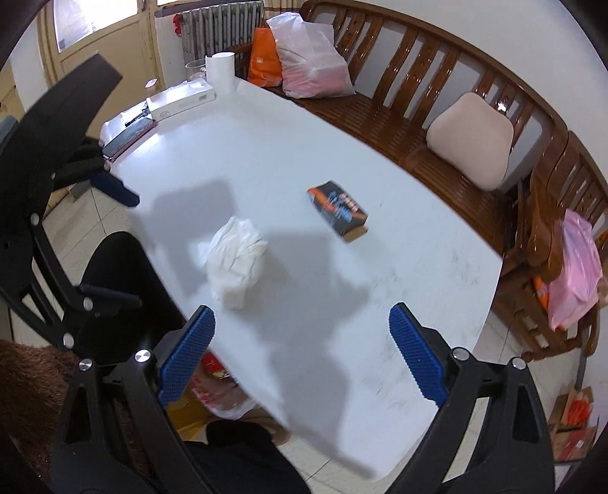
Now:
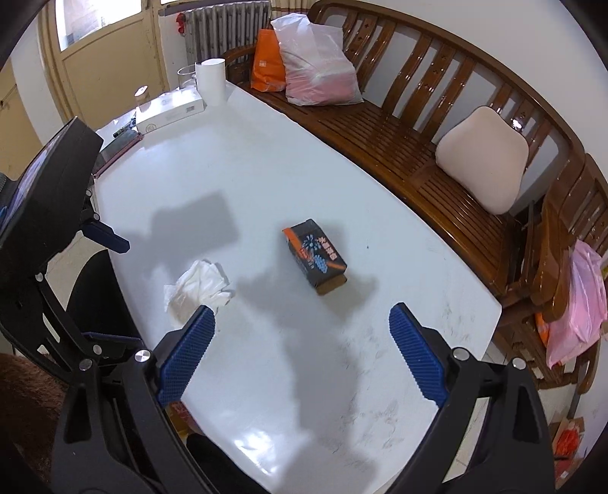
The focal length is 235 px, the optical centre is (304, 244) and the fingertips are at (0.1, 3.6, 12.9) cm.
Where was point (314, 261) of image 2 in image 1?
[340, 212]
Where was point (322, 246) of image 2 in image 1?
[344, 201]
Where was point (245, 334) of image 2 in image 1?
[281, 280]
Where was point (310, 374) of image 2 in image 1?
[345, 313]
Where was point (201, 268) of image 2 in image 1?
[237, 223]
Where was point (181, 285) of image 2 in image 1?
[219, 239]
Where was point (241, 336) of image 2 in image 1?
[277, 282]
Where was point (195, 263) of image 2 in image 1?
[231, 220]
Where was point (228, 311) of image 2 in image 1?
[264, 260]
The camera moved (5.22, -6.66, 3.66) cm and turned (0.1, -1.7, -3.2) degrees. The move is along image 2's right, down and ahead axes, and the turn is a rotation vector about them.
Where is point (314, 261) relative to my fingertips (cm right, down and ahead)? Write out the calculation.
In image 1: (340, 212)
Lens distortion: small
With the camera's turn undone = (340, 212) rotated by (-0.1, 1.7, 3.2) degrees = (349, 215)
Shift in y = 215 - 261 = -46 px
Pixels from centre = 215 - 244 = -29 px
Depth = (focal length × move down - pixels from centre × move ahead) / shift = (235 × (-6.66) - (-29) × 3.66) / (-46) = (-1565.1 - (-106.14)) / (-46) = -1458.96 / (-46) = 31.7 cm
Right of the camera = (x - centre x) × depth / focal length = (314 - 304) × 31.7 / 235 = 1.3 cm
Down from the camera = (y - centre y) × depth / focal length = (261 - 244) × 31.7 / 235 = 2.3 cm
From the fingertips = (right, down, depth) - fingertips = (1.3, 2.3, 31.7) - (0.1, 3.6, 12.9) = (1.2, -1.3, 18.8) cm
Between the fingers? no
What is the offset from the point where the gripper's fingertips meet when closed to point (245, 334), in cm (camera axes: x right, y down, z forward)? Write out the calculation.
In image 1: (281, 280)
Lens distortion: too large to triangulate
Depth by eye ≈ 27.7 cm
Right of the camera ≈ -7.5 cm
Down from the camera ≈ 11.5 cm
From the fingertips = (right, down, depth) - fingertips = (-7.5, 11.5, 27.7) - (0.1, 3.6, 12.9) = (-7.6, 7.9, 14.8) cm
Between the fingers? no
